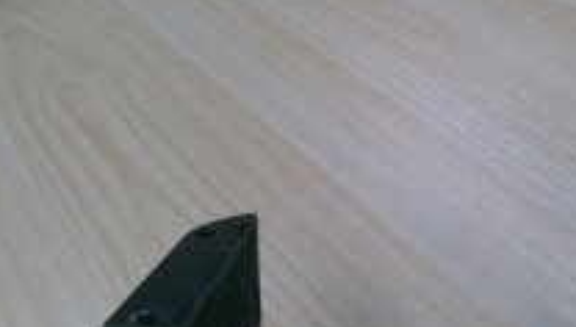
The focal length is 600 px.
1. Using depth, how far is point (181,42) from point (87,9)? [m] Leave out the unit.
0.053
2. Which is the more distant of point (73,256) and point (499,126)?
point (73,256)
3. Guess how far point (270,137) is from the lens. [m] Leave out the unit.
0.172
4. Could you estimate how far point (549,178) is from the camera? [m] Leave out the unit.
0.133
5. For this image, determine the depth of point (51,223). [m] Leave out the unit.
0.183
